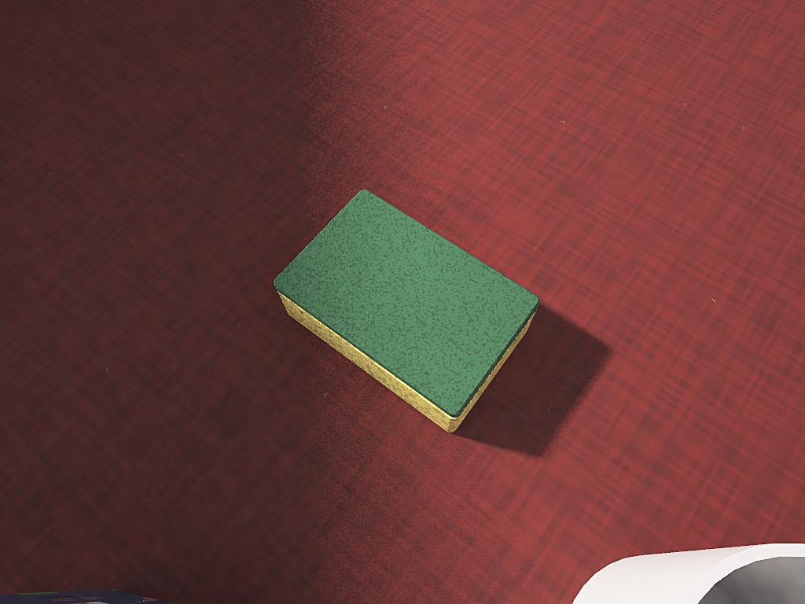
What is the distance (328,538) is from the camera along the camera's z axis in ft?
0.748

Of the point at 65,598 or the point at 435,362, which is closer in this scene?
the point at 65,598

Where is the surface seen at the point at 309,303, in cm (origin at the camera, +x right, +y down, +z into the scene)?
(-3.9, 0.1, 23.8)

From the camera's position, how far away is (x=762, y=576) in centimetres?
17.8

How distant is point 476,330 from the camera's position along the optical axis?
0.232 meters

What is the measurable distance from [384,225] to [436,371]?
73mm

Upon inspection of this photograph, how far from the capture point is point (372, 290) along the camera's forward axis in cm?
24.1

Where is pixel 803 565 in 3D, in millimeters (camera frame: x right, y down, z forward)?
(107, 71, 151)

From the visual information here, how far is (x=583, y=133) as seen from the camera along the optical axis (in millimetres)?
318

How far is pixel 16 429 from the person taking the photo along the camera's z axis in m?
0.249

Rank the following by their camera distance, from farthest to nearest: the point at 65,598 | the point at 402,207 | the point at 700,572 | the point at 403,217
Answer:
1. the point at 402,207
2. the point at 403,217
3. the point at 65,598
4. the point at 700,572

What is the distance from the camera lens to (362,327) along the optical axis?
23.3 cm

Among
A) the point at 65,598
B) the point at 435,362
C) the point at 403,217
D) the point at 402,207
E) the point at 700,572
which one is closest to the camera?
the point at 700,572

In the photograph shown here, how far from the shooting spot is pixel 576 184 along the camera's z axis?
0.303 metres

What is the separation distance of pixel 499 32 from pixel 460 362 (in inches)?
9.30

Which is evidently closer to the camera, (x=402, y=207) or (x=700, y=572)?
(x=700, y=572)

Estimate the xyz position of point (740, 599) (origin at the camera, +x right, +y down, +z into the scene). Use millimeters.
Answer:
(124, 109, 207)

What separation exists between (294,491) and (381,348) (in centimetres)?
7.1

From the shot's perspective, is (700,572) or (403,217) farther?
(403,217)

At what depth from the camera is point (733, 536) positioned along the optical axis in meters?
0.226

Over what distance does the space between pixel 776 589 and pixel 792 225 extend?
189mm

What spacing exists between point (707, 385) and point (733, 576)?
8.5 cm

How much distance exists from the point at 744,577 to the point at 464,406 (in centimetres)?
10.9
